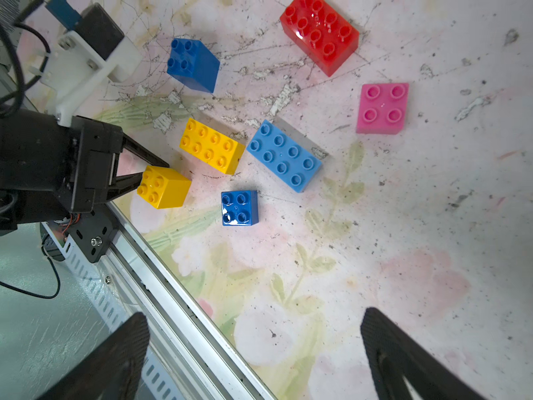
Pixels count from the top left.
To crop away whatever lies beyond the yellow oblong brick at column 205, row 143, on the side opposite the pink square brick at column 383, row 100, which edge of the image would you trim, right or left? left
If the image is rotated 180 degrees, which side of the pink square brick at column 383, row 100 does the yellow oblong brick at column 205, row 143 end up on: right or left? right
